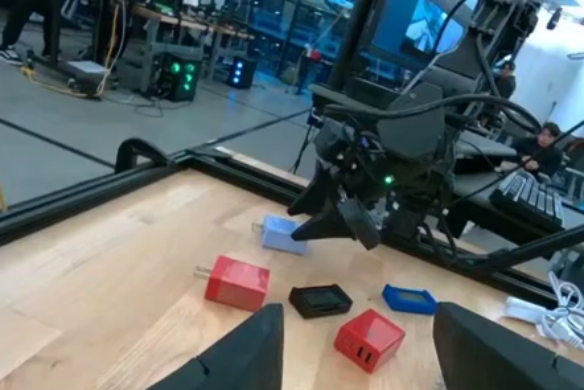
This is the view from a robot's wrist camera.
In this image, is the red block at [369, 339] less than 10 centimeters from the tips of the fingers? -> no
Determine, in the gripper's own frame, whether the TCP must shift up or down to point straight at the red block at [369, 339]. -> down
